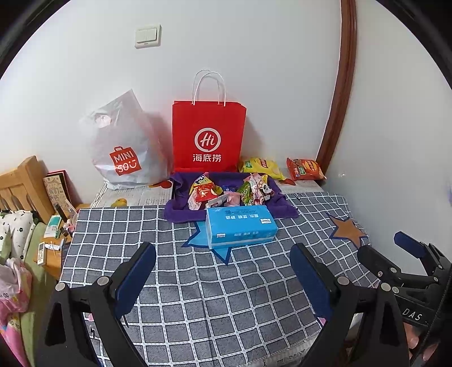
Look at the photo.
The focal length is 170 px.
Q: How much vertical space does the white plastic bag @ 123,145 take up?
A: I'd say 29.1 centimetres.
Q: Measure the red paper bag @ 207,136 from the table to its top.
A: It stands 26.4 centimetres high.
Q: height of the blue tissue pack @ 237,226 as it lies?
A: I'd say 5.9 centimetres.
